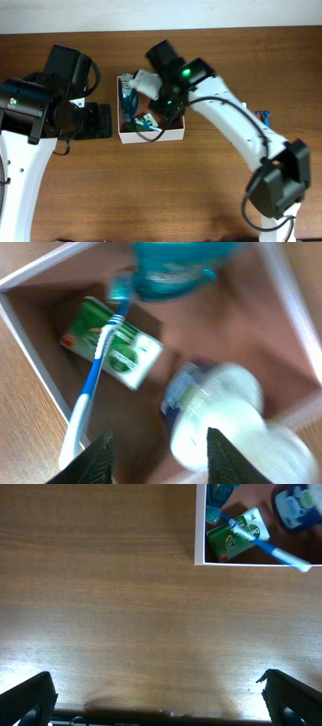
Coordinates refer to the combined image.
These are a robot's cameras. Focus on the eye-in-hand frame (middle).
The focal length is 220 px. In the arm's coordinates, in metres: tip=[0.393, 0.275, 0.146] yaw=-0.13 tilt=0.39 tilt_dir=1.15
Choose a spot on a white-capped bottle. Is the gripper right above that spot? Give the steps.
White-capped bottle: pixel (224, 420)
Going straight down, the gripper lands at: (139, 385)
Gap right in the image ≈ 0.047 m
Gap up in the image ≈ -0.002 m
Image right, in the arm's axes = (cos(yaw), sin(yaw)) = (cos(-0.13), sin(-0.13)) = (0.992, -0.130)
Image up, in the arm's axes = (-sin(yaw), cos(yaw)) = (0.130, 0.992)
Move = gap right · image right + gap up · image up = 0.047 · (0.992, -0.130) + (-0.002) · (0.130, 0.992) = (0.046, -0.008) m
Goal = tip + move = (0.393, 0.275) + (0.046, -0.008) = (0.439, 0.267) m
Distance to move = √(0.046² + (-0.008)²) = 0.047 m
Lined up (within 0.02 m)? 0.047 ≥ 0.02, so no
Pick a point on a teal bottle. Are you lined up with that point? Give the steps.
Teal bottle: pixel (173, 269)
Going straight down, the gripper lands at: (139, 385)
Gap right in the image ≈ 0.018 m
Gap up in the image ≈ 0.093 m
Image right, in the arm's axes = (cos(yaw), sin(yaw)) = (cos(-0.13), sin(-0.13)) = (0.992, -0.130)
Image up, in the arm's axes = (-sin(yaw), cos(yaw)) = (0.130, 0.992)
Move = gap right · image right + gap up · image up = 0.018 · (0.992, -0.130) + 0.093 · (0.130, 0.992) = (0.030, 0.090) m
Goal = tip + move = (0.393, 0.275) + (0.030, 0.090) = (0.423, 0.365) m
Distance to move = √(0.030² + 0.090²) = 0.095 m
Lined up (within 0.02 m)? 0.095 ≥ 0.02, so no
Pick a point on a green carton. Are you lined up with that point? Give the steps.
Green carton: pixel (115, 343)
Going straight down, the gripper lands at: (139, 385)
Gap right in the image ≈ -0.025 m
Gap up in the image ≈ 0.046 m
Image right, in the arm's axes = (cos(yaw), sin(yaw)) = (cos(-0.13), sin(-0.13)) = (0.992, -0.130)
Image up, in the arm's axes = (-sin(yaw), cos(yaw)) = (0.130, 0.992)
Move = gap right · image right + gap up · image up = -0.025 · (0.992, -0.130) + 0.046 · (0.130, 0.992) = (-0.019, 0.049) m
Goal = tip + move = (0.393, 0.275) + (-0.019, 0.049) = (0.374, 0.324) m
Distance to move = √((-0.019)² + 0.049²) = 0.053 m
Lined up (within 0.02 m)? 0.053 ≥ 0.02, so no
